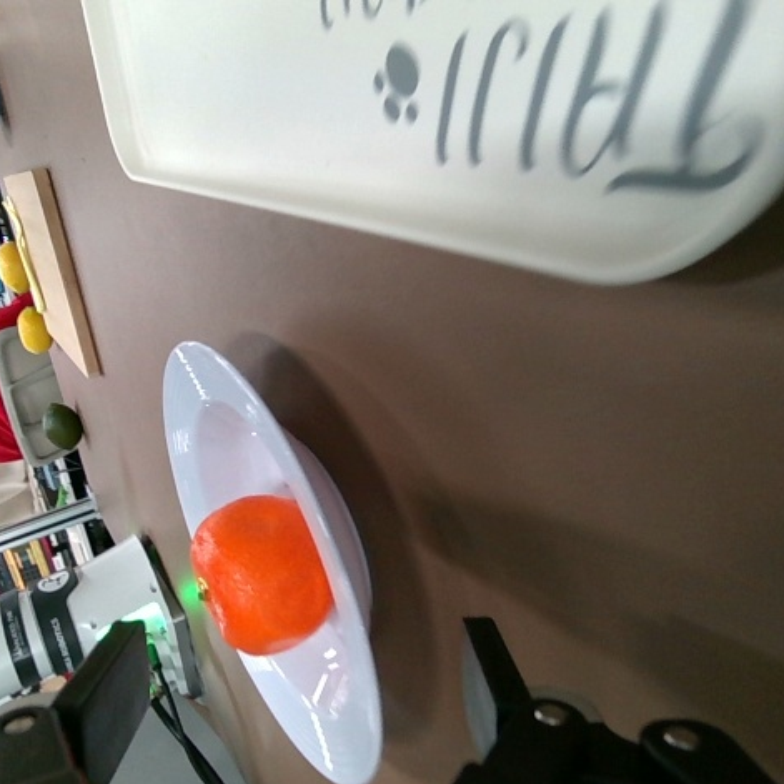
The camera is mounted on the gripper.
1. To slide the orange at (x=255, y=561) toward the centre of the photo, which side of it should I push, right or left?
left
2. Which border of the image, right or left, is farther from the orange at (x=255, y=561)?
right
